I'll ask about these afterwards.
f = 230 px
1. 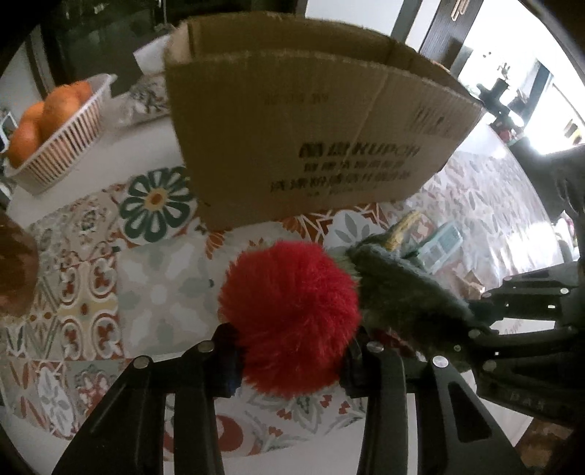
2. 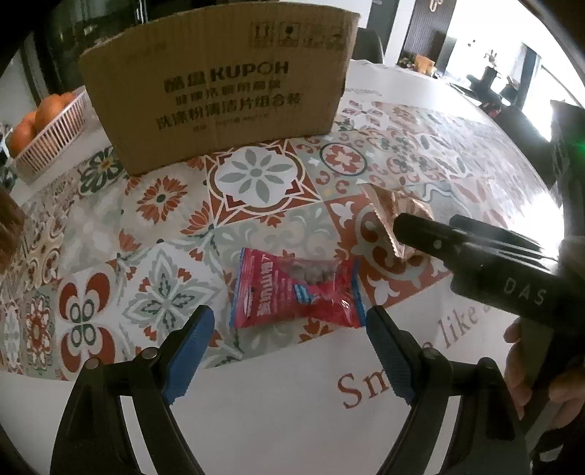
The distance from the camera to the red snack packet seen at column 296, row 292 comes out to 124 millimeters.
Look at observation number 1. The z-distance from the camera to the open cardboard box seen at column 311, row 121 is 104 millimeters.
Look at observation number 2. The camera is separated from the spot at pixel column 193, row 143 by 188 millimeters.
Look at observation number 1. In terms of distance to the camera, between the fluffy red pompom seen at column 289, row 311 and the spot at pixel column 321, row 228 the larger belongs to the spot at pixel column 321, row 228.
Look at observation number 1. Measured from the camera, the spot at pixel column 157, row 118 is 251 millimeters away.
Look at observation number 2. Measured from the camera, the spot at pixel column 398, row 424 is 109 millimeters away.
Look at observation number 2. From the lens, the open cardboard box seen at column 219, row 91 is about 148 millimeters away.
